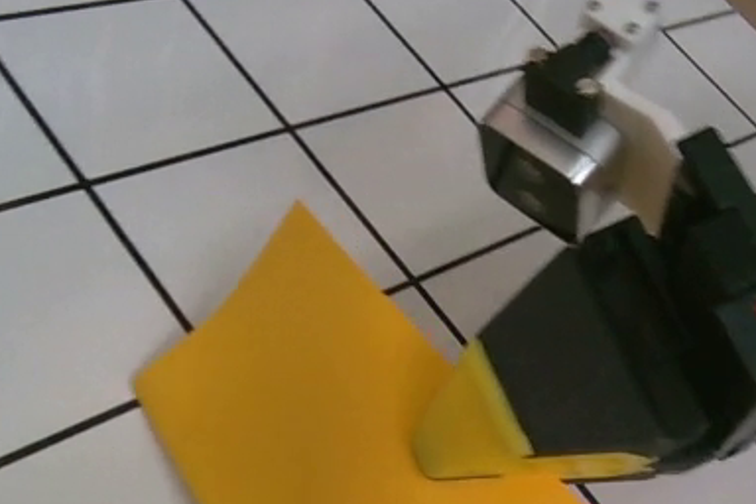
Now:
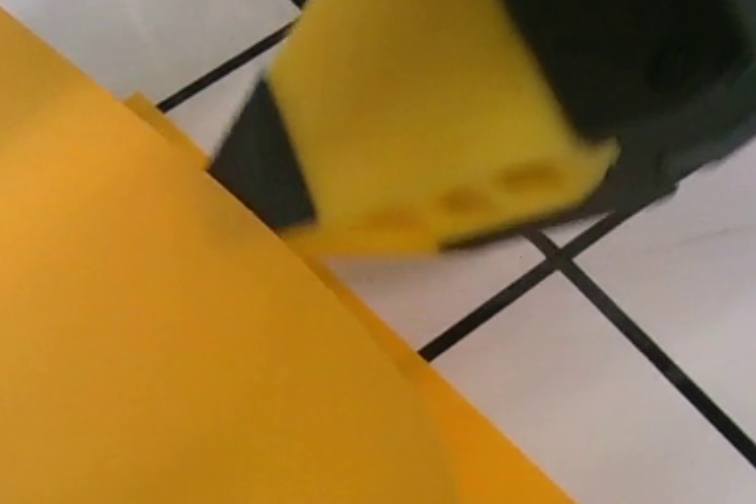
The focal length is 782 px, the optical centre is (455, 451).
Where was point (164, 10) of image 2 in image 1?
hidden
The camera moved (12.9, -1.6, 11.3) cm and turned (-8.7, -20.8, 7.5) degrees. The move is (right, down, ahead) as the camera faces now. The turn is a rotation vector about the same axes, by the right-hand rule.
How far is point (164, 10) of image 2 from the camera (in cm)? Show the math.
In image 1: hidden, so can't triangulate
Depth by eye ≈ 21.1 cm
